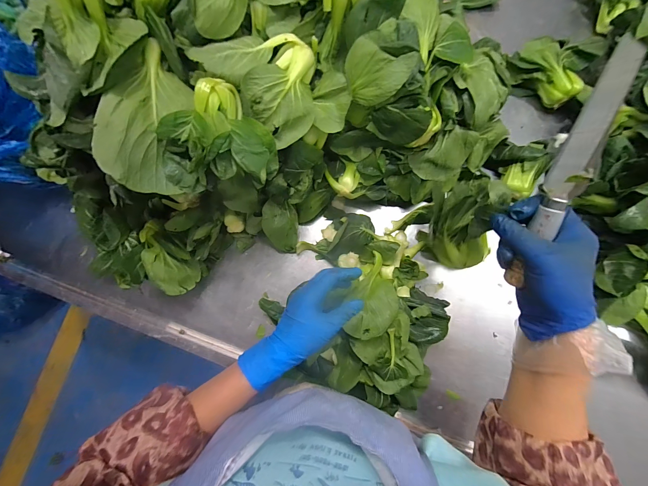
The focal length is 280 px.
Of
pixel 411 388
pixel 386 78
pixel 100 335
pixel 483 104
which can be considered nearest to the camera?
pixel 386 78

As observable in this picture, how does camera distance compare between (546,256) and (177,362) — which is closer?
(546,256)

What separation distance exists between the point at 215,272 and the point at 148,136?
254mm

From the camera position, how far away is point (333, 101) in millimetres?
374

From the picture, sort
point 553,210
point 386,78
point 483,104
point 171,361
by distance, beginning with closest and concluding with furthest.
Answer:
point 553,210 < point 386,78 < point 483,104 < point 171,361

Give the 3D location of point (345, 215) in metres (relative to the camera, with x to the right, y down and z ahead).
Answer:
(0.037, -0.049, 0.492)

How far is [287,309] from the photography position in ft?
1.138

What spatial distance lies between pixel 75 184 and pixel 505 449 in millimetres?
604

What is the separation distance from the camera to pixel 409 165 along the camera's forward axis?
1.412 feet

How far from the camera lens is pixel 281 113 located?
34.1 cm

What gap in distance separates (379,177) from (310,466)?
0.363 metres

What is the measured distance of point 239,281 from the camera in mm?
505

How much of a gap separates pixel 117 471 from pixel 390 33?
529 mm

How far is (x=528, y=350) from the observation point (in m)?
0.275

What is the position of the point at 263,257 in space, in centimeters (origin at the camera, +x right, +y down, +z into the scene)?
(-10.9, 2.7, 50.7)

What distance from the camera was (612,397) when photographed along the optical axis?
473 mm

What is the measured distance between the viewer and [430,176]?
43.3cm

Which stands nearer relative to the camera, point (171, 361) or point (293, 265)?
point (293, 265)

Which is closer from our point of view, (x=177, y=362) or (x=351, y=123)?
(x=351, y=123)

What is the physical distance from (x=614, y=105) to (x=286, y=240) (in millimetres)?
401

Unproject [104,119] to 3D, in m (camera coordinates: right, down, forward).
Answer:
(-0.244, -0.138, 0.313)

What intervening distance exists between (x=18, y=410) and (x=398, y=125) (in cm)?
219.6

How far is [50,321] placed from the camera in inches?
55.04
